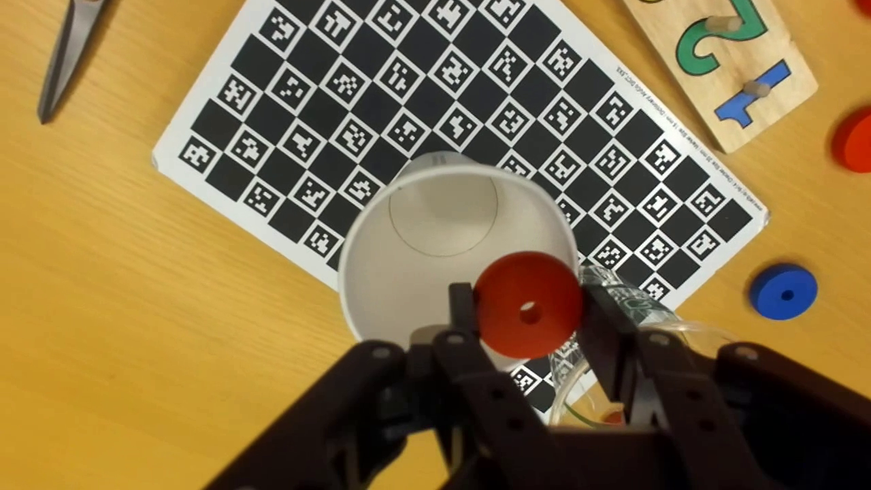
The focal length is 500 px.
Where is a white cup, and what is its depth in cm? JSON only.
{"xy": [461, 213], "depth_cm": 27.9}
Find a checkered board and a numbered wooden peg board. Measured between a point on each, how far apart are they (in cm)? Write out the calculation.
Checkered board: pixel (346, 86), depth ≈ 25.9 cm
Numbered wooden peg board: pixel (733, 58), depth ≈ 25.6 cm
Gap across the image ≈ 20.0 cm
Depth gap = 25.9 - 25.6 = 0.3 cm
Total distance = √(gap across the image² + depth gap²) = √(20.0² + 0.3²) = 20.0 cm
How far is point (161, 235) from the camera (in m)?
0.306
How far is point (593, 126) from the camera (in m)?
0.273
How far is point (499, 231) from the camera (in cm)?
28.1
